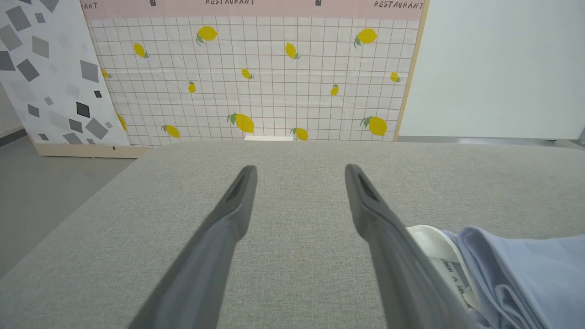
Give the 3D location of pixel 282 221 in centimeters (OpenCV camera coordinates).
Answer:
(-1.1, 8.1, 27.3)

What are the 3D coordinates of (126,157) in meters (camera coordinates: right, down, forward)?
(-0.849, 0.006, 1.122)

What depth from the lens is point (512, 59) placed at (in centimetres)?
97.3

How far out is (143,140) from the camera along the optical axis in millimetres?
1064

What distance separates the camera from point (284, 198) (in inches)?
12.18

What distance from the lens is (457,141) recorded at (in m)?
1.192

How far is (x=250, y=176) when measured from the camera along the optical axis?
97 mm

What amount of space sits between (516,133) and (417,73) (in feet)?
2.315

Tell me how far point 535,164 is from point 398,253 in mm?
549

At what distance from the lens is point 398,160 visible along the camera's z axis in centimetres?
40.2

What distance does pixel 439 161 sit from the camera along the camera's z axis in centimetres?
40.2

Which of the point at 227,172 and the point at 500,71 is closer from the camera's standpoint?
the point at 227,172

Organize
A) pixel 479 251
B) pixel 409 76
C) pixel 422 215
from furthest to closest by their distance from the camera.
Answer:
1. pixel 409 76
2. pixel 422 215
3. pixel 479 251

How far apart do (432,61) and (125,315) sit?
1.255m

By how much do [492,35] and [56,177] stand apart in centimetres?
210.9

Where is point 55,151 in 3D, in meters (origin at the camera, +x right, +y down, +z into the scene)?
(-1.274, -0.022, 1.141)

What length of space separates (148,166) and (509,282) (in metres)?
0.511

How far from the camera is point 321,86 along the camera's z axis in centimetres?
91.3

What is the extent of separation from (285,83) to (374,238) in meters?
0.898

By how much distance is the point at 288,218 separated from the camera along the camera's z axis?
0.908 ft

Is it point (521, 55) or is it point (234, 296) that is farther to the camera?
point (521, 55)

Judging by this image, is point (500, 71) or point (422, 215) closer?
point (422, 215)

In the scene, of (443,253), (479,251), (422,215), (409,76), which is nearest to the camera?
(479,251)
